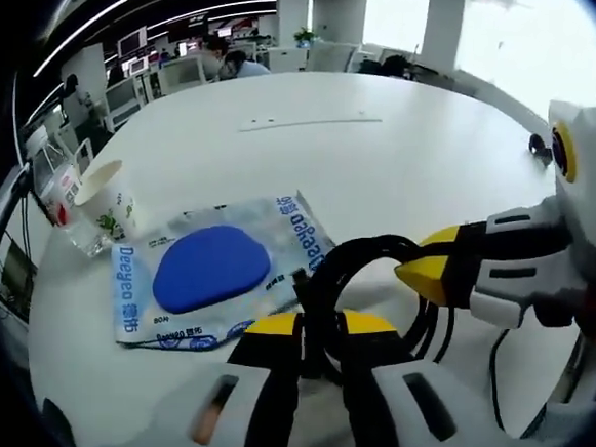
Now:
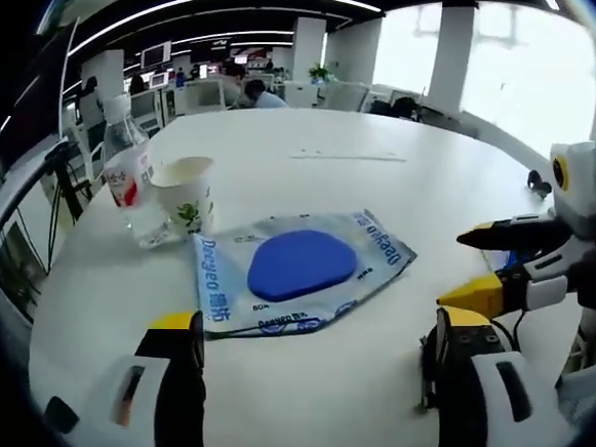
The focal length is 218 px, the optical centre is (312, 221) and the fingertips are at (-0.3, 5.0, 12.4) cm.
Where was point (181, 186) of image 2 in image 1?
[90, 200]
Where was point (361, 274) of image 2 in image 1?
[270, 283]
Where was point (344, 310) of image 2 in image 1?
[237, 330]
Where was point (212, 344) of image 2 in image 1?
[129, 353]
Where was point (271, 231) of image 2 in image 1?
[183, 230]
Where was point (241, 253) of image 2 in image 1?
[153, 259]
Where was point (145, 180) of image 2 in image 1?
[70, 200]
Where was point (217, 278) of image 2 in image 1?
[132, 287]
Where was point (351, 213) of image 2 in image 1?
[278, 198]
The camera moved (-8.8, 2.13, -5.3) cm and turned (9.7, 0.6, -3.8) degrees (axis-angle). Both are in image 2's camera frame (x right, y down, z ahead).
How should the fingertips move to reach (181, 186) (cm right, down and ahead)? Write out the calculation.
In image 1: (90, 200)
Lens distortion: too large to triangulate
Depth ≈ 17.7 cm
Right of the camera ≈ -12.5 cm
Down from the camera ≈ -3.3 cm
From the fingertips = (right, down, depth) − fingertips = (-12.5, -3.3, 17.7) − (-0.3, 5.0, 12.4) = (-12.2, -8.3, 5.3) cm
Between the fingers? no
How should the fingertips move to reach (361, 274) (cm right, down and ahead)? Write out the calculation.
In image 1: (270, 283)
Lens distortion: small
Without the rotation = (270, 283) rotated by (-9.7, -0.6, 3.8) degrees = (259, 322)
Shift in x = 259 − 361 = -102 px
Pixels from centre = 259 − 312 = -53 px
Depth = (focal length × move right − pixels from centre × move ahead) ÷ shift = (218 × (-8.8) − (-53) × (-5.3)) ÷ (-102) = (-1918.4 − 280.9) ÷ (-102) = -2199.3 ÷ (-102) = 21.6 cm
Right of the camera ≈ 5.0 cm
Down from the camera ≈ 5.4 cm
From the fingertips = (right, down, depth) − fingertips = (5.0, 5.4, 21.6) − (-0.3, 5.0, 12.4) = (5.3, 0.4, 9.2) cm
Between the fingers? no
